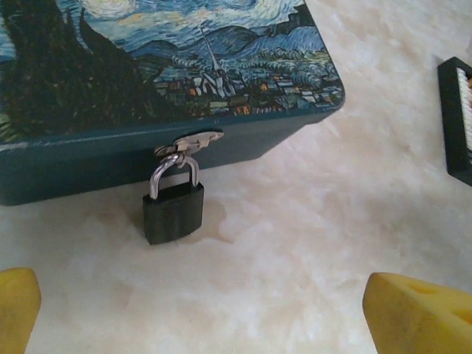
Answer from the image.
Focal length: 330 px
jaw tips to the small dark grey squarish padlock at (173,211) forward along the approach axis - 6.7cm
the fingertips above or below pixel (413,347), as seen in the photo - Above
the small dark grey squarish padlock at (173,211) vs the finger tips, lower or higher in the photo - Higher
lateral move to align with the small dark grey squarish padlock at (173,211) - Left by 1.4cm
